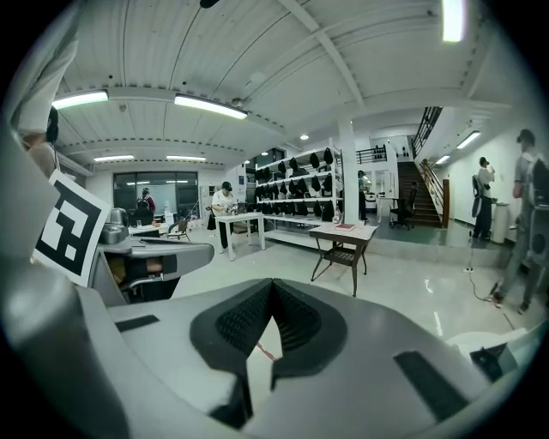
1. What's the depth of pixel (195,129) in this frame? I need it in centimetres. Roughly is fine.
roughly 247cm
2. What's the depth of pixel (191,221) in this frame? I need it in centimetres. Roughly is fine.
roughly 472cm
3. What's the depth of pixel (322,169) in this frame? I need it in centimetres. Roughly is fine.
roughly 217cm
